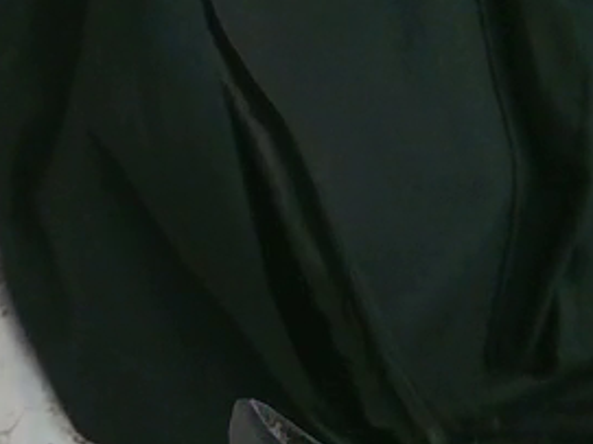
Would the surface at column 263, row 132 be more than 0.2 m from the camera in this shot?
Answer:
yes
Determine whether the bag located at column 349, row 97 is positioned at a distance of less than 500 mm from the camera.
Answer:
yes
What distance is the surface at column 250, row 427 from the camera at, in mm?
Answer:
roughly 133 mm
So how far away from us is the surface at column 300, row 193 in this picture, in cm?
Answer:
roughly 27 cm
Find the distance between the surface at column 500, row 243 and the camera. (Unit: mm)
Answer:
roughly 398 mm
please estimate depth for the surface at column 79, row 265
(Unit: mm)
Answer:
roughly 273 mm
